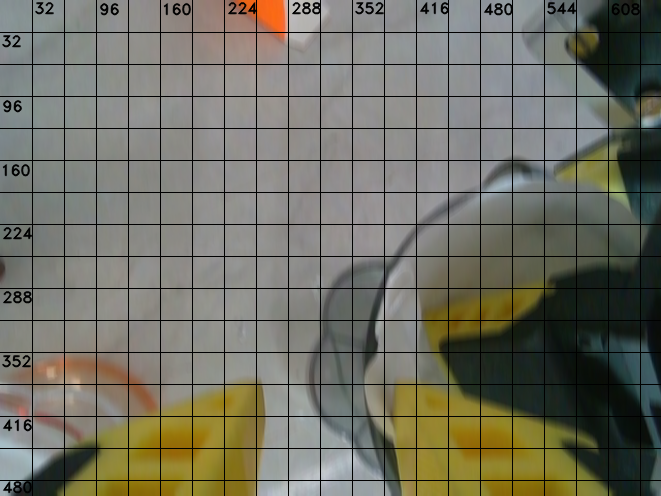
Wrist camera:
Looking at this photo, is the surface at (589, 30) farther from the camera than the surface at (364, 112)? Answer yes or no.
no

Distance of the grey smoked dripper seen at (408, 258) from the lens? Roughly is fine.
10 cm

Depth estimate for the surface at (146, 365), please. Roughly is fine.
25 cm

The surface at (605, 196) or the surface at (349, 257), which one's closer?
the surface at (605, 196)

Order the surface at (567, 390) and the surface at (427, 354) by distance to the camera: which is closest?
the surface at (567, 390)

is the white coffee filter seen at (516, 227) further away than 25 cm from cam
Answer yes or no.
no

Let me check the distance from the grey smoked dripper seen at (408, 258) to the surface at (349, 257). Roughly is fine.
19 cm

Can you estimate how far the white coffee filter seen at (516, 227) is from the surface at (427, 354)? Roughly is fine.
5 cm

